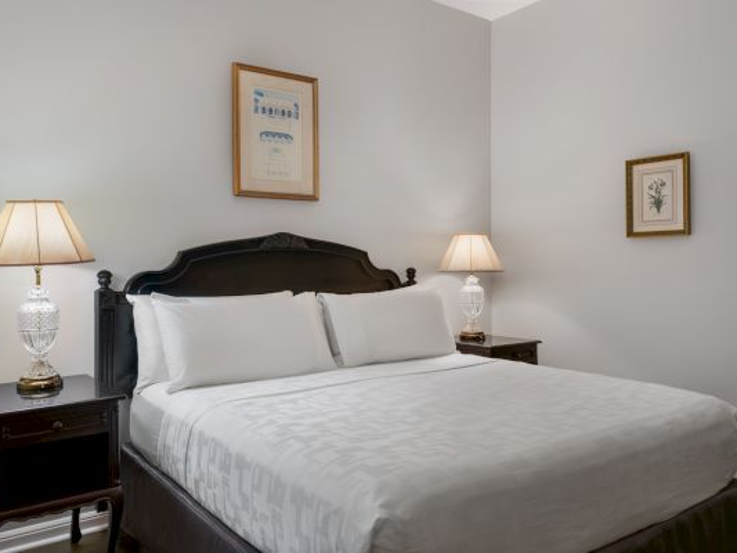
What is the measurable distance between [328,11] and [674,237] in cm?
232

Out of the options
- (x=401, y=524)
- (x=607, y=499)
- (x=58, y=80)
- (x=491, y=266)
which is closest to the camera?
(x=401, y=524)

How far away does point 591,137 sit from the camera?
3.70m

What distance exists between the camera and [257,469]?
164 cm

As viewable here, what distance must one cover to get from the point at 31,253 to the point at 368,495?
5.26ft

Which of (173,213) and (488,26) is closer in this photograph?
(173,213)

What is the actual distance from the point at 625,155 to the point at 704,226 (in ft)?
2.03

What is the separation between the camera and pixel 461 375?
266 centimetres

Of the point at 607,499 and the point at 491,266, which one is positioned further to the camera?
the point at 491,266

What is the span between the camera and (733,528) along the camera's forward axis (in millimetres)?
2102

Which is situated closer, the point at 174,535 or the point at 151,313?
the point at 174,535

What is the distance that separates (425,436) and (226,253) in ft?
5.46

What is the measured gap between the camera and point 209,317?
2.53 meters

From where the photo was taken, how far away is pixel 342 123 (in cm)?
356

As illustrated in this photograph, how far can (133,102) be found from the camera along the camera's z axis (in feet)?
9.14

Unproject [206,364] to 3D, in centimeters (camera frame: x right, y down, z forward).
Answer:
(-65, 35, 240)

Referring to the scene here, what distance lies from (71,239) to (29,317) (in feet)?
1.10

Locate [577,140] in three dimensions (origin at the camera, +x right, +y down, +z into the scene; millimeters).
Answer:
(1303, -851, 3779)

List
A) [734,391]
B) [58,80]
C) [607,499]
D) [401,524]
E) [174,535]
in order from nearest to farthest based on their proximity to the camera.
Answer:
[401,524]
[607,499]
[174,535]
[58,80]
[734,391]

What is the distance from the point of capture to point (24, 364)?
99.1 inches

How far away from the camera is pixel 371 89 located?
3.69 meters

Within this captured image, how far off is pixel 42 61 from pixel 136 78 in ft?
1.31

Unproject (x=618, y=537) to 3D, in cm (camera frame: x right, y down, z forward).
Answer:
(70, 73, 171)
